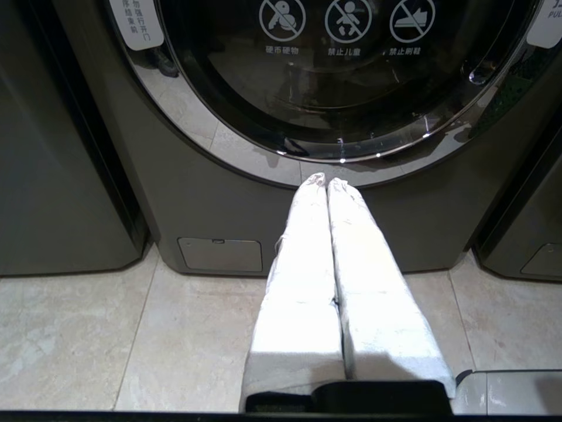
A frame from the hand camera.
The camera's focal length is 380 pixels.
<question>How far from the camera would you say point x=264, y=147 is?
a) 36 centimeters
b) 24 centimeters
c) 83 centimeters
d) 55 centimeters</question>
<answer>d)</answer>
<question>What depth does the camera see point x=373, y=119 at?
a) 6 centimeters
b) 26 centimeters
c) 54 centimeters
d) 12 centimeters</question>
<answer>c)</answer>
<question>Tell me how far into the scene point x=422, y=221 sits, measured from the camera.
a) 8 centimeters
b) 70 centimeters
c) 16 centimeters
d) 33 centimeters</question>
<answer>b)</answer>
